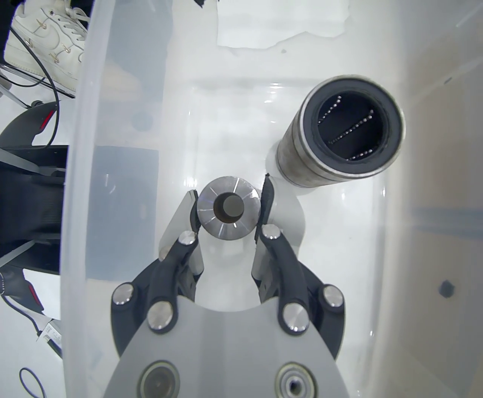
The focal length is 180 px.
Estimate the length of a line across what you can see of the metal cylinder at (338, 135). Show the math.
True span: about 4.9 cm
Endpoints: (297, 112), (389, 165)
Span in pixels = sqrt((389 - 297)^2 + (165 - 112)^2) = 106 px
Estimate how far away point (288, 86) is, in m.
0.155
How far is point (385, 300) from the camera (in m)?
0.135
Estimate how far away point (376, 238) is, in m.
0.143
